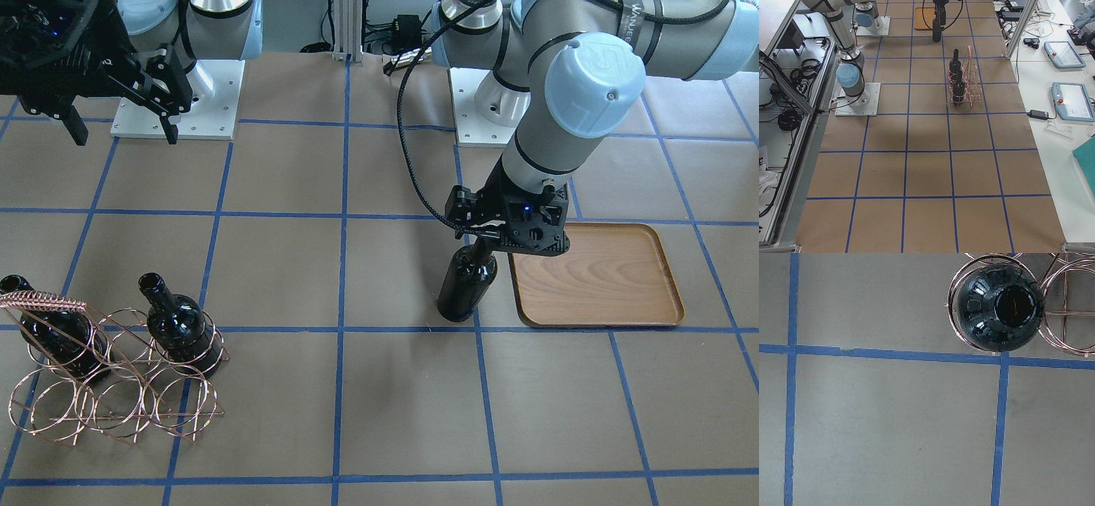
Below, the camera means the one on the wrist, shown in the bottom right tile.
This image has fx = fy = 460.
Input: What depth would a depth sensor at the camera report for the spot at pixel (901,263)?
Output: 52.2 centimeters
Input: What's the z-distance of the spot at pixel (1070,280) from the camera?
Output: 50.2 centimeters
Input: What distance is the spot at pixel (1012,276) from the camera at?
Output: 35.3 centimeters
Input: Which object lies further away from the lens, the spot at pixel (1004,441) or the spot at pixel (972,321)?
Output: The spot at pixel (1004,441)
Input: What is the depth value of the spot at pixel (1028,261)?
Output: 50.7 centimeters
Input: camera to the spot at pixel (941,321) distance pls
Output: 52.3 centimeters
